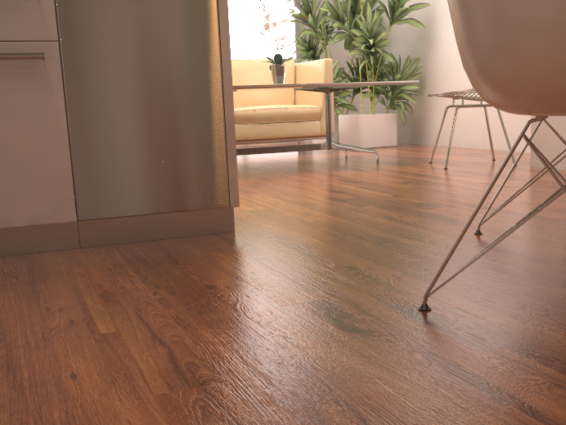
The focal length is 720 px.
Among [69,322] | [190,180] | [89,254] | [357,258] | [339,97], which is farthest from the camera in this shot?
[339,97]

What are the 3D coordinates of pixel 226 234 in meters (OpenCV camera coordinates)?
(-0.20, 0.08, 2.56)

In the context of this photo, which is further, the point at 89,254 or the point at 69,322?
the point at 89,254

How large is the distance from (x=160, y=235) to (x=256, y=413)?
152 centimetres

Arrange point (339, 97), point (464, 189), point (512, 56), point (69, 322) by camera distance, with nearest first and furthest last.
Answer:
point (512, 56), point (69, 322), point (464, 189), point (339, 97)

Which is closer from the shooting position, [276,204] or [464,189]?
[276,204]

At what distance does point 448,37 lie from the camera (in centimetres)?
640

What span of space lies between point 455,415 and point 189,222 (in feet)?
5.42

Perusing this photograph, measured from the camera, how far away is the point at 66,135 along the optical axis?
92.6 inches

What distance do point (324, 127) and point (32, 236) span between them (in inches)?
161

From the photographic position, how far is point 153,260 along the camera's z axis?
2.17 m

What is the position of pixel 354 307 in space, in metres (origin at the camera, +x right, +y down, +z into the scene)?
(0.16, 0.21, 1.58)

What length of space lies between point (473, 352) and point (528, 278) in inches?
22.3

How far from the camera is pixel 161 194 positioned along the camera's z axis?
248 cm

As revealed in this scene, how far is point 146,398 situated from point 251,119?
4.94 meters

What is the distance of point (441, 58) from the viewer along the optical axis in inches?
257

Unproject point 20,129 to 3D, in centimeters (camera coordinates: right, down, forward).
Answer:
(-82, -26, 230)

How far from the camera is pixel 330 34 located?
7415 millimetres

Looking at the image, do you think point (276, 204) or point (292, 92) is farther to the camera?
point (292, 92)

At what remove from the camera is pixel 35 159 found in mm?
2327

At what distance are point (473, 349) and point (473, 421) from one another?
30cm

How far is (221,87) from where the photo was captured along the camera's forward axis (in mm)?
2512

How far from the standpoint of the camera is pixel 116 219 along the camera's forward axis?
2.45 m
